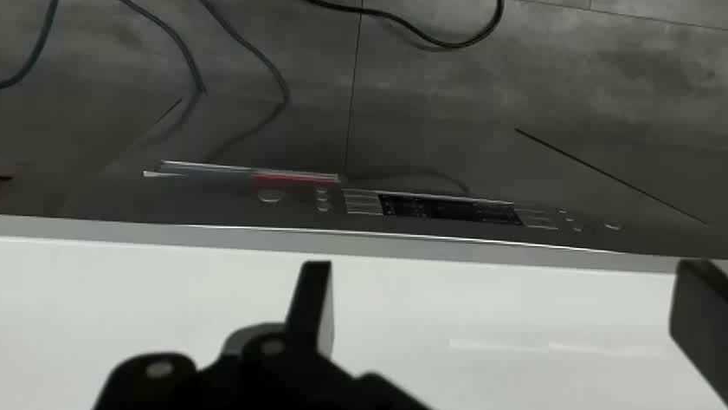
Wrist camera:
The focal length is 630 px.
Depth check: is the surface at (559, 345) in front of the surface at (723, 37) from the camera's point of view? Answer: yep
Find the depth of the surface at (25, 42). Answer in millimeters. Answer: 1226 mm
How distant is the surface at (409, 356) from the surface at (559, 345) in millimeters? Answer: 114 mm
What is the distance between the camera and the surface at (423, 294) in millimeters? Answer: 444 mm
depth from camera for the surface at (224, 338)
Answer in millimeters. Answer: 434 mm
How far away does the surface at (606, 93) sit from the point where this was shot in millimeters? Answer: 1393 mm
